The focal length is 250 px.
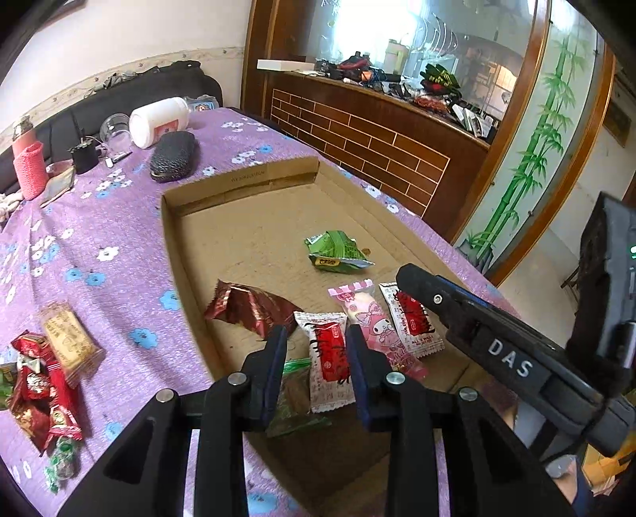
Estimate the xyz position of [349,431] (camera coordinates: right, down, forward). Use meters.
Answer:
(0.022, 0.109, 0.135)

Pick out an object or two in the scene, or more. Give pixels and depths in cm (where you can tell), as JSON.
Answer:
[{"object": "cardboard tray", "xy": [239, 187], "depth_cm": 26.5}, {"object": "purple-clothed counter", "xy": [99, 247]}, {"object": "white-and-red snack packet", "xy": [330, 358], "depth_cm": 14.9}]

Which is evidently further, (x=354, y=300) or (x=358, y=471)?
(x=354, y=300)

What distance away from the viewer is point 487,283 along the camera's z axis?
9.78 inches

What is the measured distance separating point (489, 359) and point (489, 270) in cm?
101.7

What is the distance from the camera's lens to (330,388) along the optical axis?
138 millimetres

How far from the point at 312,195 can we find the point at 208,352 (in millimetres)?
229

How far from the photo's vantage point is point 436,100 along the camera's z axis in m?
0.61

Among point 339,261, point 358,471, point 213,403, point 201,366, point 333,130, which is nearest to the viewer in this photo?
point 213,403

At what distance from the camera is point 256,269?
0.21m

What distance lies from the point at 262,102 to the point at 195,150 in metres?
1.18

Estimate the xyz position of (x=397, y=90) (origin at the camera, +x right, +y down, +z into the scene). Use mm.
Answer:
(292, -637, 677)

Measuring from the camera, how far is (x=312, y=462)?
11.9cm

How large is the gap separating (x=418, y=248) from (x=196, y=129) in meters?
0.48

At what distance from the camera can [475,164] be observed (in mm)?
613

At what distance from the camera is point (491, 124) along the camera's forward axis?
53.1 cm

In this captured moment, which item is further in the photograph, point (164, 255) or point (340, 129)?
point (340, 129)

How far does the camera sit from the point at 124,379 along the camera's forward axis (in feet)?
0.41
